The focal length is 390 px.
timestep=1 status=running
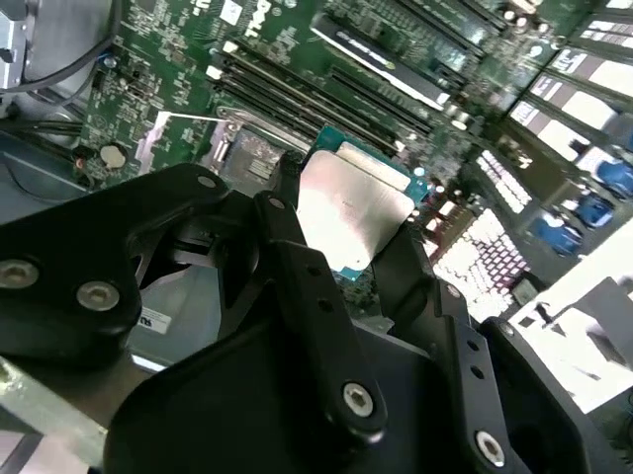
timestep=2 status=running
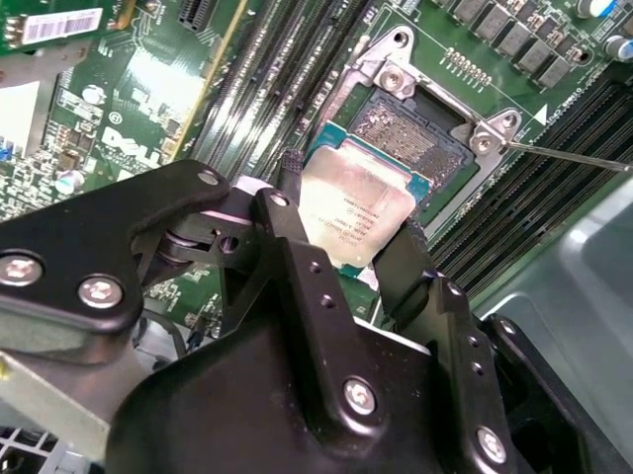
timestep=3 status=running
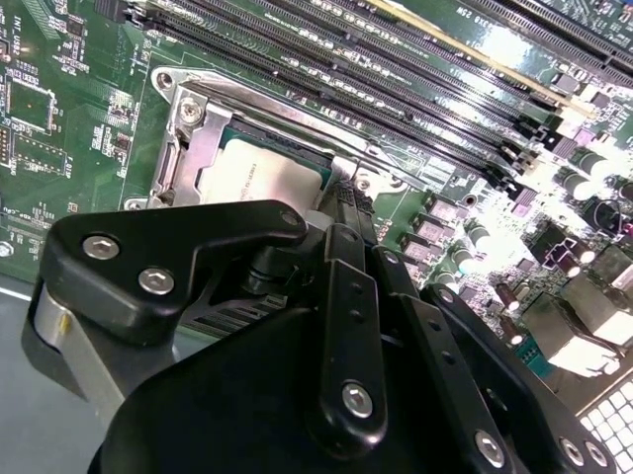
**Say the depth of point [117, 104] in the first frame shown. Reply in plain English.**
Close to 30.6 cm.

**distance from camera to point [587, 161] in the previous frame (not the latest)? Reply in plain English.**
12.5 cm, roughly.

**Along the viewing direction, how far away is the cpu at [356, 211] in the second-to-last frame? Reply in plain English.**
That's 14.4 cm.

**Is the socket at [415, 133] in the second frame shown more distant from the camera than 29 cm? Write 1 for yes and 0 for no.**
0

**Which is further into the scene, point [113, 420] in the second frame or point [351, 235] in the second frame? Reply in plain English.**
I'd go with point [351, 235] in the second frame.

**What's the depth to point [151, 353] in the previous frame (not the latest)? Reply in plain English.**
Point [151, 353] in the previous frame (not the latest) sits about 26.7 cm away.

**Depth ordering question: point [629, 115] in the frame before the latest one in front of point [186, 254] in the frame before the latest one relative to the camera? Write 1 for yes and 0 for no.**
0

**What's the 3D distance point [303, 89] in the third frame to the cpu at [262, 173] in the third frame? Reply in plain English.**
Looks like 3.4 cm.

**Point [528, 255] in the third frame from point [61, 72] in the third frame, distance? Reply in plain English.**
Around 20.0 cm.

